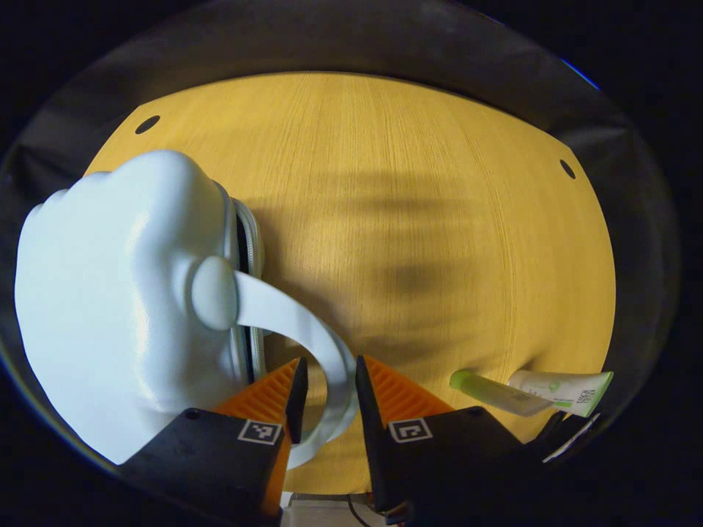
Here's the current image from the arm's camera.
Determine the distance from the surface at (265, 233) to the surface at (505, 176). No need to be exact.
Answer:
Straight line: 11 inches.
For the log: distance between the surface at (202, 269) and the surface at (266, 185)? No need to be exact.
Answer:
I get 6 inches.
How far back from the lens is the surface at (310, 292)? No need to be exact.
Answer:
I'd estimate 7 inches.
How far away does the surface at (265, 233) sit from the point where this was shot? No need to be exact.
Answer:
Close to 7 inches.
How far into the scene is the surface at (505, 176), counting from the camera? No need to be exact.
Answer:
Roughly 9 inches from the viewpoint.
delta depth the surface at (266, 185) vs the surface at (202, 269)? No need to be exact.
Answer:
I'd say 5 inches.
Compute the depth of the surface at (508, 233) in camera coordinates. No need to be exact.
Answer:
Looks like 8 inches.
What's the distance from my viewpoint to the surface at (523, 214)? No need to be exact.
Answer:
That's 9 inches.
